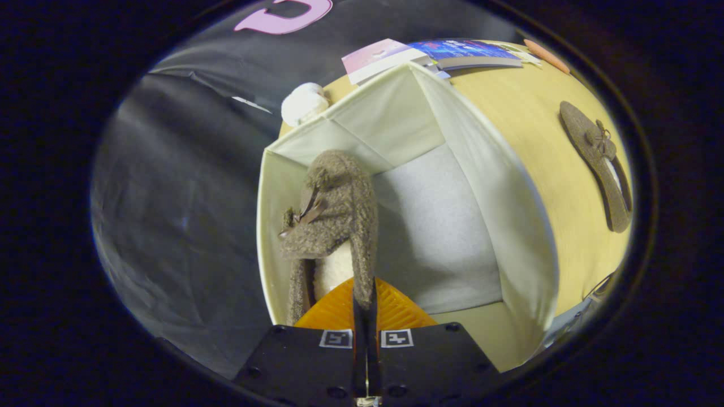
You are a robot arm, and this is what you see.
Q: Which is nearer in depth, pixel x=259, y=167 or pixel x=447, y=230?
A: pixel x=447, y=230
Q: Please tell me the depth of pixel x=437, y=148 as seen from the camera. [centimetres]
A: 21.8
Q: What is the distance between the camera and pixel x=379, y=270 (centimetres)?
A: 23.8
